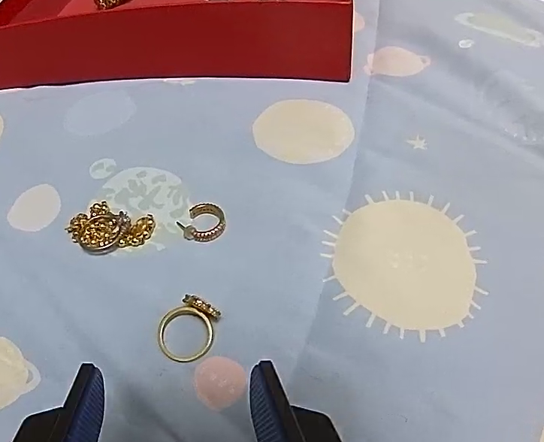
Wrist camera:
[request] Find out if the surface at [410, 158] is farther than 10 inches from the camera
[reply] No.
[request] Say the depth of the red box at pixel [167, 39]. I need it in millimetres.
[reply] 240
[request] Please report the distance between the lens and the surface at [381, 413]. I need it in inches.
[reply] 5.6
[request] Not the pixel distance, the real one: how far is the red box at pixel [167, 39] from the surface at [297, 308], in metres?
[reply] 0.165
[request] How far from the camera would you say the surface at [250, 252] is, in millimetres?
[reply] 185
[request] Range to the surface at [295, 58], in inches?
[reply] 9.6
